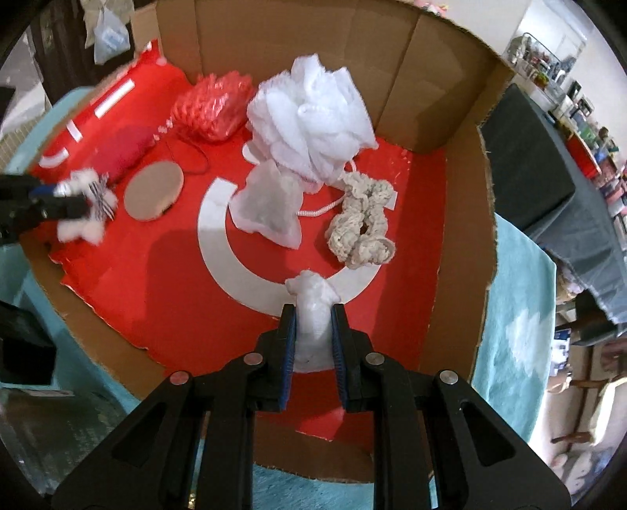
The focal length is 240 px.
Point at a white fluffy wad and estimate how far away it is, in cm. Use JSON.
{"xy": [312, 310], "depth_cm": 10.7}
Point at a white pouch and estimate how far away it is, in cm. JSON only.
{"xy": [270, 208], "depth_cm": 14.8}
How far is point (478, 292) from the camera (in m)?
0.086
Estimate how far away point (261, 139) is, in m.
0.161
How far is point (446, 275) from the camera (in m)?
0.122
